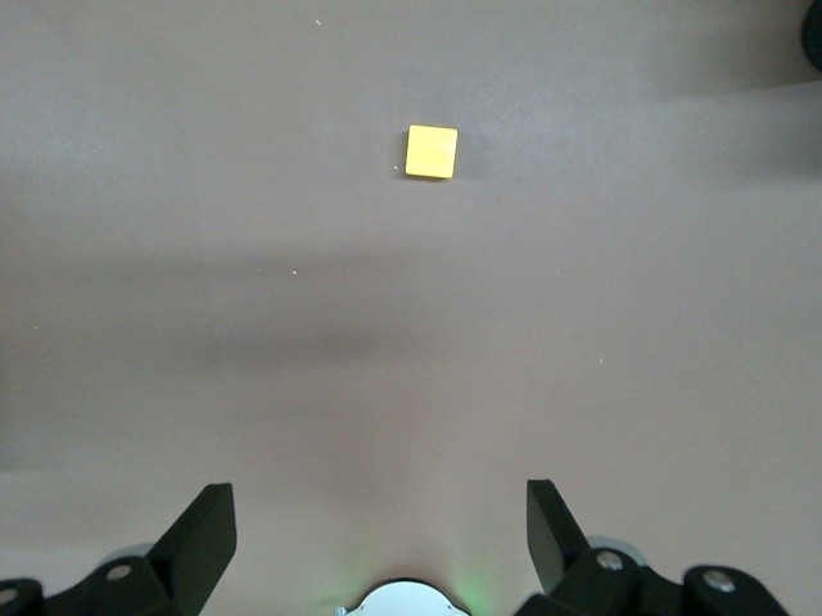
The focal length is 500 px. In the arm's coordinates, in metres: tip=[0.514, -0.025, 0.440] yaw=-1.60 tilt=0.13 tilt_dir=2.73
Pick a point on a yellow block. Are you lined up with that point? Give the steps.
Yellow block: pixel (433, 153)
Going straight down, the gripper lands at: (419, 271)
Error right in the image ≈ 0.016 m
Error up in the image ≈ 0.133 m
Image right, in the arm's axes = (cos(yaw), sin(yaw)) = (cos(-1.60), sin(-1.60)) = (-0.029, -1.000)
Image up, in the arm's axes = (-sin(yaw), cos(yaw)) = (1.000, -0.029)
Move = error right × image right + error up × image up = 0.016 × (-0.029, -1.000) + 0.133 × (1.000, -0.029) = (0.133, -0.020) m
Target = tip + move = (0.514, -0.025) + (0.133, -0.020) = (0.647, -0.045) m
Distance to move = √(0.133² + (-0.020)²) = 0.134 m
Lined up (within 0.02 m)? 0.134 ≥ 0.02, so no
